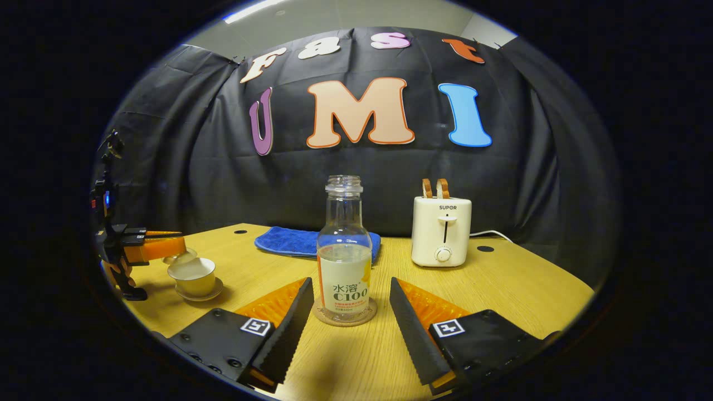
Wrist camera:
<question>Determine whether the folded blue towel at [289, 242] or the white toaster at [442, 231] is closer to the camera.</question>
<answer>The white toaster</answer>
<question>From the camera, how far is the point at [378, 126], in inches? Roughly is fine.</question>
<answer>21 in</answer>
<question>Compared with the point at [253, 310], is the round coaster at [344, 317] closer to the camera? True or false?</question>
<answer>False</answer>
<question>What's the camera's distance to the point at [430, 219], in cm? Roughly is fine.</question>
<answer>32 cm</answer>
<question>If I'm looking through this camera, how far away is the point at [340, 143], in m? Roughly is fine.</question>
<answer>0.58 m</answer>
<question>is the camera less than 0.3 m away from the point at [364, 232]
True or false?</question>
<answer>True</answer>
